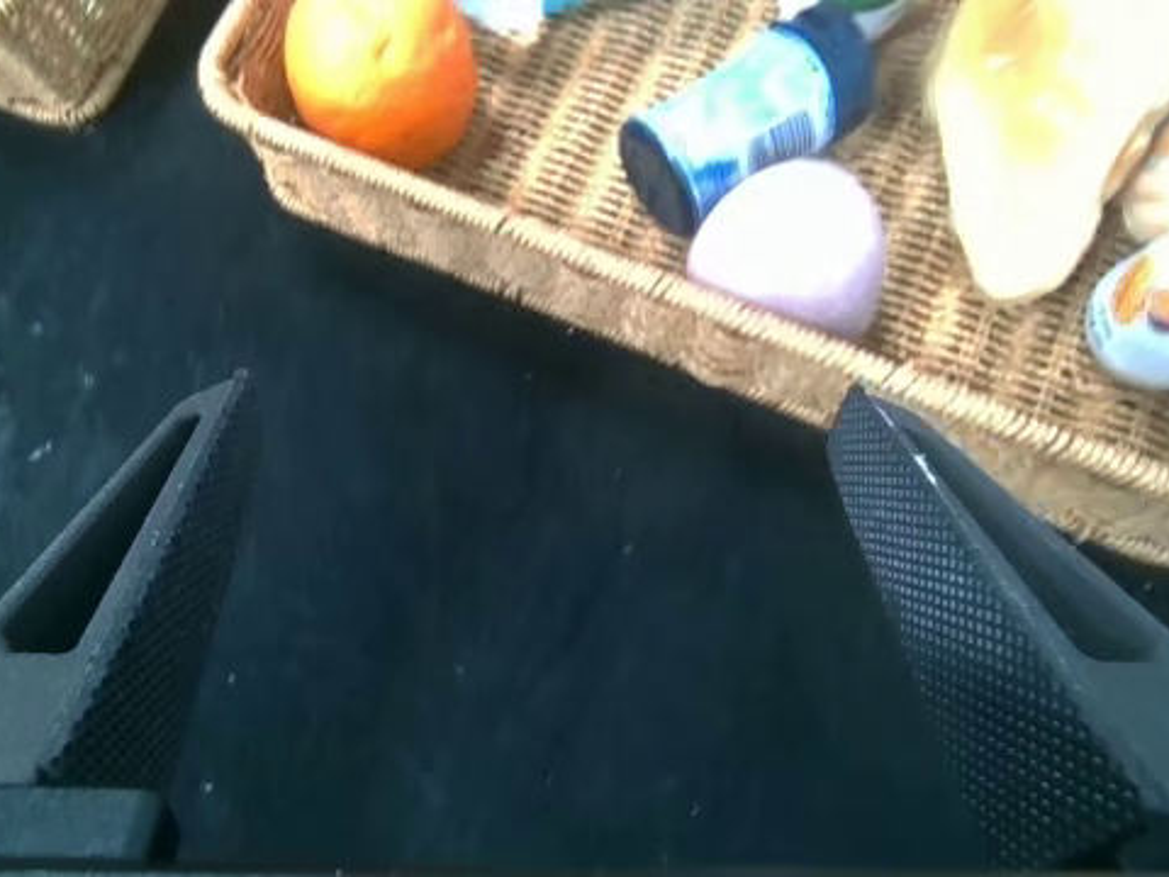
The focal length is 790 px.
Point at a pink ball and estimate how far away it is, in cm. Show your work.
Location: (787, 252)
Edges: (720, 205), (886, 269)
Size in the image = sqrt((886 - 720)^2 + (269 - 205)^2) = 178 px
True size: about 5.7 cm
Depth = focal length * true size / size in the image = 790 * 5.7 / 178 = 25.3 cm
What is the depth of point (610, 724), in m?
0.28
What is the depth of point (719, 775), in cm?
27.4
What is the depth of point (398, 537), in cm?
30.9
